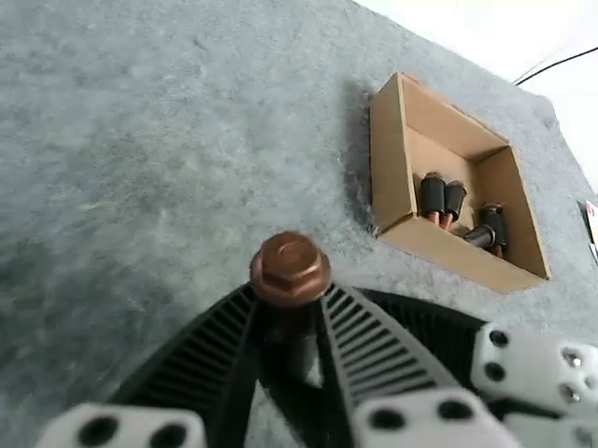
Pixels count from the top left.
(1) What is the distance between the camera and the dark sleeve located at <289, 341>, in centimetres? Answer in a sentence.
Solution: Measured from the camera, the dark sleeve located at <289, 341> is 12.3 centimetres away.
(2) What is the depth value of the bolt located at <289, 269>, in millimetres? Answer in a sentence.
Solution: The bolt located at <289, 269> sits 113 millimetres from the camera.
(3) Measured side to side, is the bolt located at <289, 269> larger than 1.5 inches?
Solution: Nope.
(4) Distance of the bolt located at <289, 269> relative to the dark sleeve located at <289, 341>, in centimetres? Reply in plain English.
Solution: Straight-line distance, the dark sleeve located at <289, 341> to the bolt located at <289, 269>: 2.4 centimetres.
